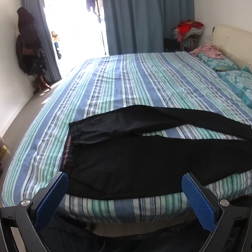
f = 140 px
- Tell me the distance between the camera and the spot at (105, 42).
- 2.79 meters
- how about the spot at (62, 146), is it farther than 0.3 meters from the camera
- Yes
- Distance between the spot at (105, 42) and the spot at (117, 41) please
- 0.52 meters
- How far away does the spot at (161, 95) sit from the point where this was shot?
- 0.80 meters
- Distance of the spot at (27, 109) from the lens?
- 2.01 meters
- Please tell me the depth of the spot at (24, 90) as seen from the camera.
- 2.11 meters
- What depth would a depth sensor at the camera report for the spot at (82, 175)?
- 0.38 meters
